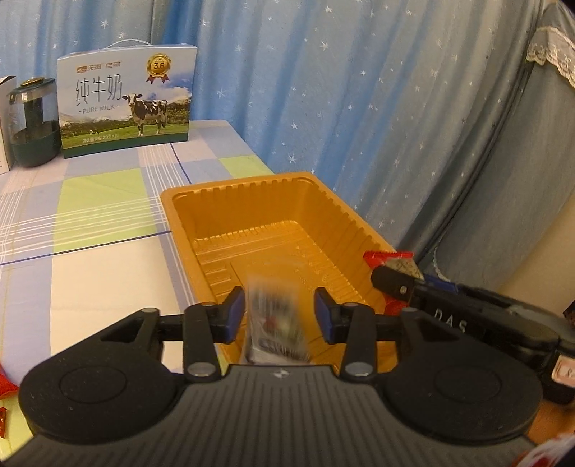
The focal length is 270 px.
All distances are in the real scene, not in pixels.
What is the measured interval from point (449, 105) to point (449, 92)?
47 mm

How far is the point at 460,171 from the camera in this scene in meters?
0.940

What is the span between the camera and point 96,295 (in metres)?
0.224

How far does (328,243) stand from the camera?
346mm

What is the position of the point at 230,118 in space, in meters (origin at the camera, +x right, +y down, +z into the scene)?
(-0.140, -0.306, 0.705)

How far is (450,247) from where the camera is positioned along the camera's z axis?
3.308ft

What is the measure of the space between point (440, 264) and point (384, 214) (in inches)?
14.46

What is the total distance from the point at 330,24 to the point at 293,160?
1.450 feet

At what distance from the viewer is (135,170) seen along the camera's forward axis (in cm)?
40.2

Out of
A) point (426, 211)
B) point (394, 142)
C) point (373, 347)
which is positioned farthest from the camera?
point (426, 211)

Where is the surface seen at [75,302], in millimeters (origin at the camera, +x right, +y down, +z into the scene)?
(-211, 77, 209)

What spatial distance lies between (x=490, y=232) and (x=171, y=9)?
1.229 meters

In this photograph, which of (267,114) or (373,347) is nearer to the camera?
(373,347)

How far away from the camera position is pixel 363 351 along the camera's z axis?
0.222 feet

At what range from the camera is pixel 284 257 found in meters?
0.332

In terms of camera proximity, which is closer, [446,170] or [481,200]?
[481,200]

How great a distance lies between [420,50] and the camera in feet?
2.116

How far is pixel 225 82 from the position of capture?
25.00 inches

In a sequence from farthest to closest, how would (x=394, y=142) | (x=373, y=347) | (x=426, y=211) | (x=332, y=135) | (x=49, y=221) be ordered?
1. (x=426, y=211)
2. (x=394, y=142)
3. (x=332, y=135)
4. (x=49, y=221)
5. (x=373, y=347)

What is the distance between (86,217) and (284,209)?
11.01 inches

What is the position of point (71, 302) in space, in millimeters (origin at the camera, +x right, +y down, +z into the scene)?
(-216, 77, 207)

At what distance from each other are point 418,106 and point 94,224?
96.2 cm

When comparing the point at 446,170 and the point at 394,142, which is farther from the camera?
the point at 446,170
